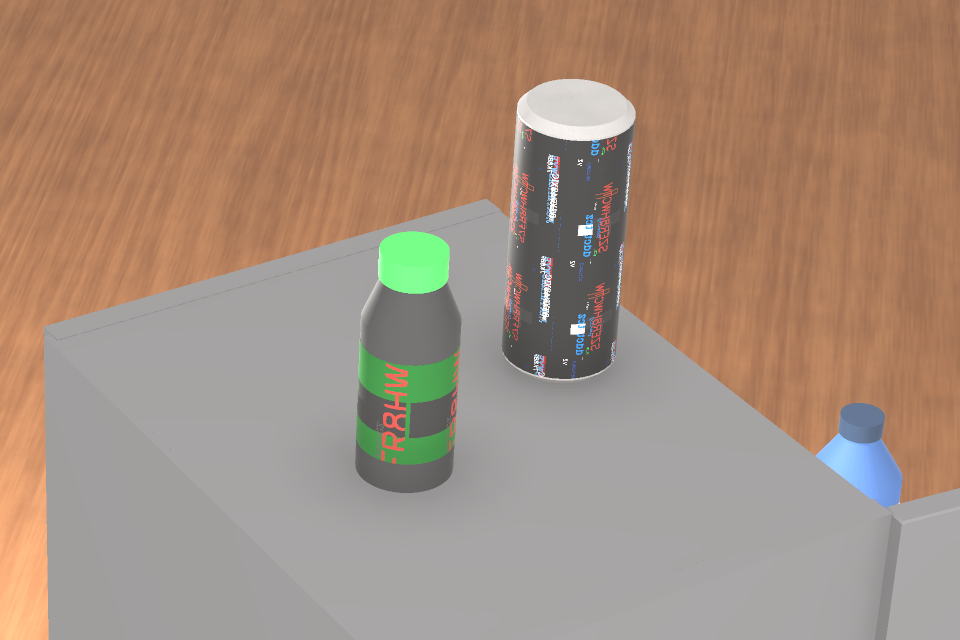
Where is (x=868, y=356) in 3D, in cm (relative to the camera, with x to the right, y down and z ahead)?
(29.8, 2.8, 272.1)

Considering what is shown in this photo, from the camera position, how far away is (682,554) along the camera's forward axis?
59.65 inches

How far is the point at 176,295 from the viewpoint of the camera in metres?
1.674

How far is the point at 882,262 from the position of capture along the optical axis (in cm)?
284.4

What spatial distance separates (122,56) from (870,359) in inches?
29.78

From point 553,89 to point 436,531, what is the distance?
21.1 centimetres

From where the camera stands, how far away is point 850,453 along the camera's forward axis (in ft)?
7.748

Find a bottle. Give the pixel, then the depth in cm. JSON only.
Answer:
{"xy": [408, 368], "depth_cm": 151.0}

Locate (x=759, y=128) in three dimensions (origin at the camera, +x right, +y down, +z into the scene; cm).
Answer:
(23.9, -16.4, 302.8)

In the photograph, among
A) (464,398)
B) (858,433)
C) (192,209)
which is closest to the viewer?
(464,398)

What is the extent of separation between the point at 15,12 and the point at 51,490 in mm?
1520

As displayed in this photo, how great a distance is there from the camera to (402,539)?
1.514 meters

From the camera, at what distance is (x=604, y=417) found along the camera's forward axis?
1604 mm

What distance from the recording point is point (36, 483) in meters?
2.517

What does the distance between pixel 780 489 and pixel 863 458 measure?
2.653 ft

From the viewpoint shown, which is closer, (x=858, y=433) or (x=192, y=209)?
(x=858, y=433)

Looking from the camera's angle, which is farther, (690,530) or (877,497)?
(877,497)

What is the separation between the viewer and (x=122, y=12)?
3.153 metres
